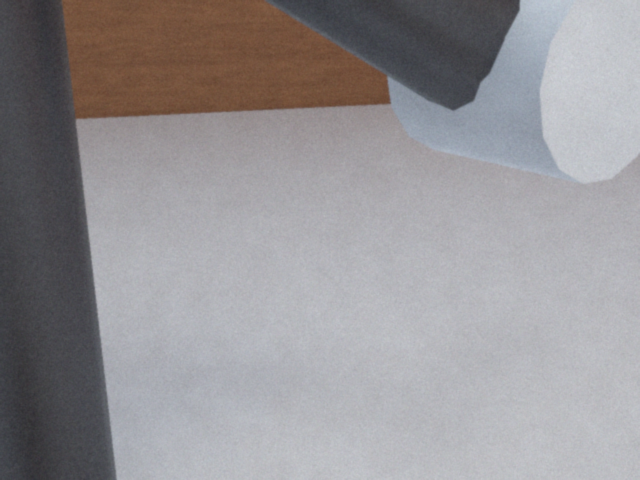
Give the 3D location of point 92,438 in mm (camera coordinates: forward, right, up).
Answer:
(422, -97, -85)

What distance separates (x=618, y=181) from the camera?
2.036m

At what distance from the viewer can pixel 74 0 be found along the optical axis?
2561 mm

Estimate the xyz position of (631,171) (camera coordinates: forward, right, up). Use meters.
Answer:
(2.142, 0.676, 0.149)

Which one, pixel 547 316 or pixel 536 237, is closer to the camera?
pixel 547 316

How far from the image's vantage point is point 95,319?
423mm

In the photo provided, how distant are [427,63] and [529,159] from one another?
62mm

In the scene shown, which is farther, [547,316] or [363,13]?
[547,316]

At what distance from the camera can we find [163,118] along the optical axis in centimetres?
269.2

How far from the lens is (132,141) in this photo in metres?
2.341

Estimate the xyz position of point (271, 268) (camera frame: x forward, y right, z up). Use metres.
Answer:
(1.397, -0.069, -0.040)

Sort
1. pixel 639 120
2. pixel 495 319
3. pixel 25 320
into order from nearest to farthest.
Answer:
pixel 25 320 < pixel 639 120 < pixel 495 319

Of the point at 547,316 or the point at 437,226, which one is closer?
the point at 547,316

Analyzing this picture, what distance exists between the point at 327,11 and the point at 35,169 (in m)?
0.133

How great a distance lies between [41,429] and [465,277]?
102.8 cm

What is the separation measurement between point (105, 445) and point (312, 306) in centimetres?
81.9

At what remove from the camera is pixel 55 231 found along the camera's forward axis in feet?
1.267

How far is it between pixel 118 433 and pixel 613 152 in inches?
23.44

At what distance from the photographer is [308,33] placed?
2895 mm

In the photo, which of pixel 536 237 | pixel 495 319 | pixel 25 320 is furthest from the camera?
pixel 536 237

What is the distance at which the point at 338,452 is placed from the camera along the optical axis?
0.876 meters

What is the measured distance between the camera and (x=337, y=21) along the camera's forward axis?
0.409m

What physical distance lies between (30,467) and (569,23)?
28.7 centimetres
